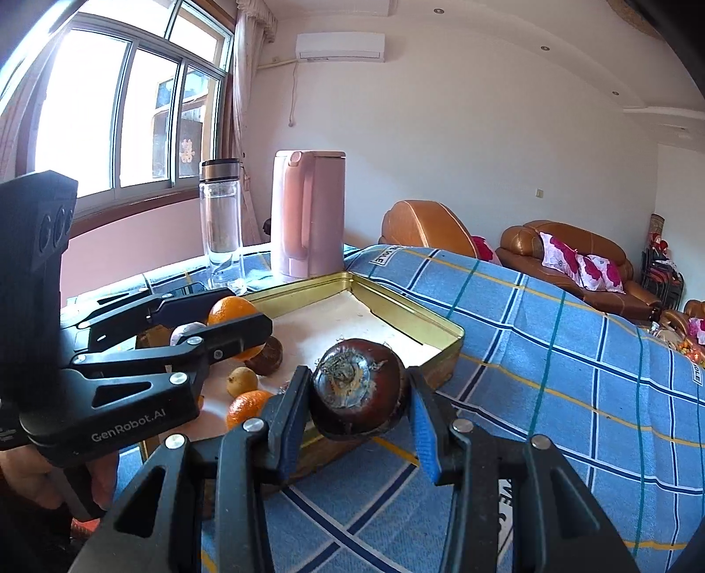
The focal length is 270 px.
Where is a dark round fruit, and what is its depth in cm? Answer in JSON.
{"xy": [361, 385], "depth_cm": 9.9}
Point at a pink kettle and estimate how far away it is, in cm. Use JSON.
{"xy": [309, 180], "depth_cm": 35.3}
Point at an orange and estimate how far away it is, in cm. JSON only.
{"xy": [248, 404], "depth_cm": 15.7}
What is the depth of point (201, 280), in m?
0.42
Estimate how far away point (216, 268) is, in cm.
37.3
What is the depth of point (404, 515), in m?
0.13
